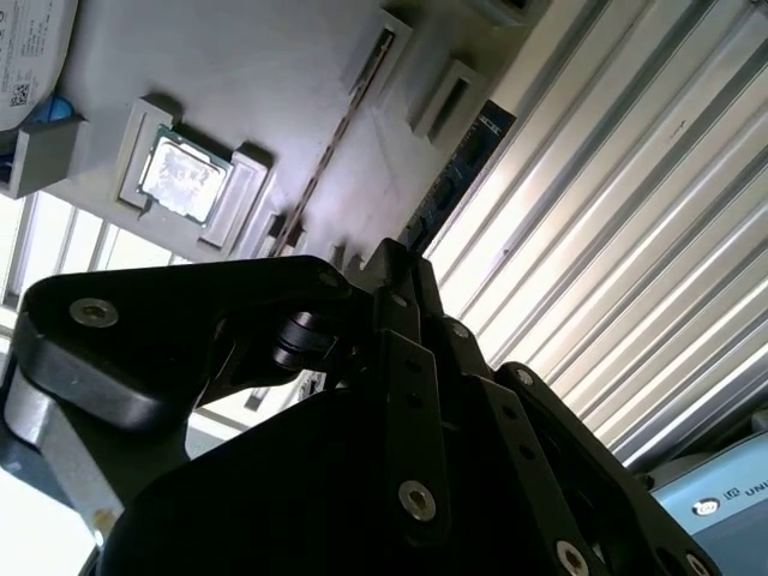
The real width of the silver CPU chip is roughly 37 millimetres.
